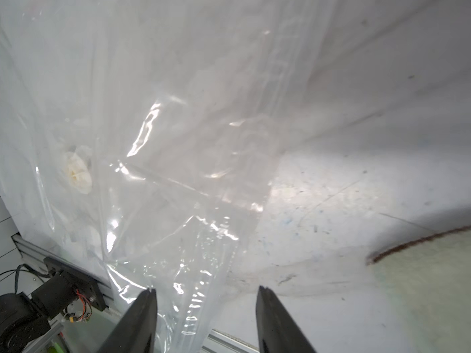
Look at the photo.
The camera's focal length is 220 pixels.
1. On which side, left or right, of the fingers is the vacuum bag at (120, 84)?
Left.
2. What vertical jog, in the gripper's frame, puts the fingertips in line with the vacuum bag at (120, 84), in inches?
2.6 inches up.
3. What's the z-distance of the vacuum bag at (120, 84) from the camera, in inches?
About 7.8 inches.
